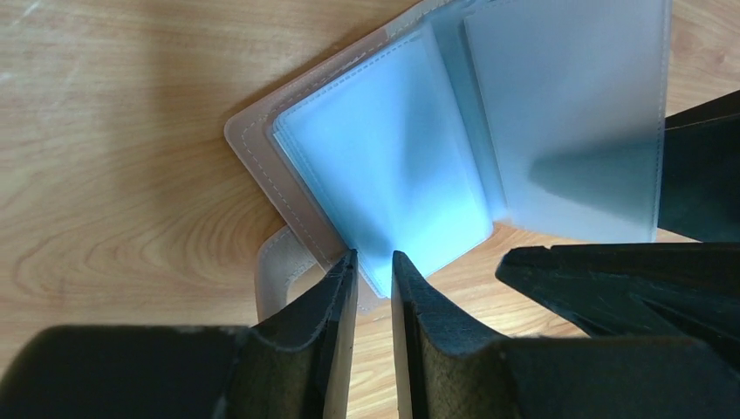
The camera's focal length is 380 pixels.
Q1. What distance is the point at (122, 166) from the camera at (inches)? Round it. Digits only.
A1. 4

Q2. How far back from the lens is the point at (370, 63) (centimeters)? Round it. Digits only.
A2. 11

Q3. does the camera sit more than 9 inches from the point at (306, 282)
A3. No

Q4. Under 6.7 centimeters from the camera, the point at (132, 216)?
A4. No

